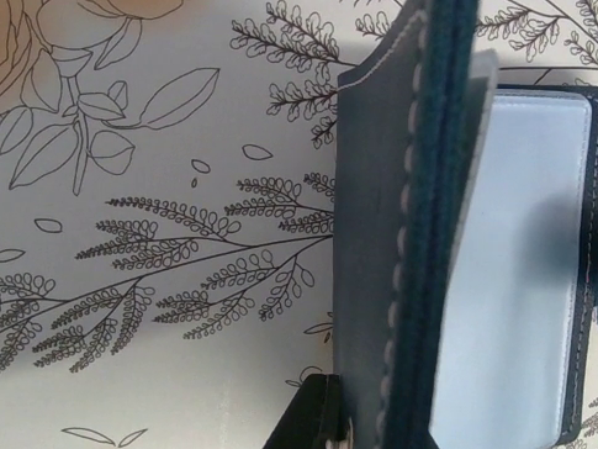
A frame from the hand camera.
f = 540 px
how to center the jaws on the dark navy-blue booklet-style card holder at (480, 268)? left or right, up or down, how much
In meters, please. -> You'd go 0.031 meters to the right and 0.005 meters up.
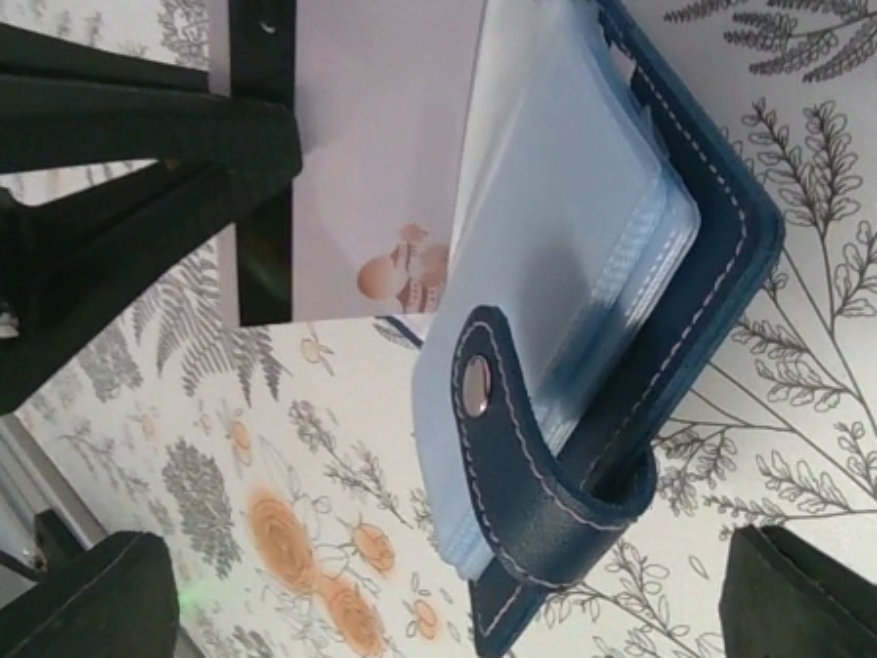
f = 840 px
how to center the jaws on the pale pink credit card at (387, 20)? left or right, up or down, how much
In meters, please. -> You'd go 0.015 meters to the left and 0.047 meters up.
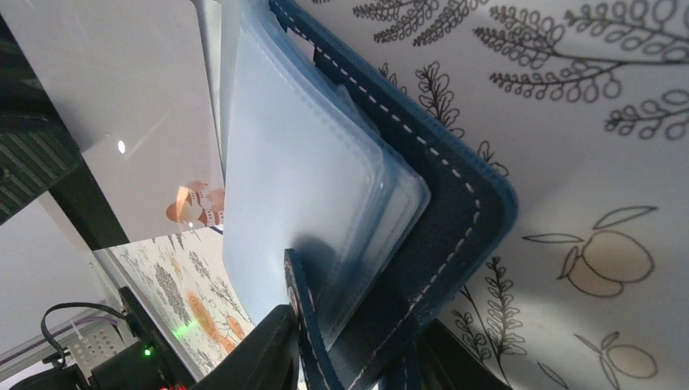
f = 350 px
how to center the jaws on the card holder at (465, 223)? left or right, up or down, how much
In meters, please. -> You'd go 0.016 meters to the right and 0.046 meters up.
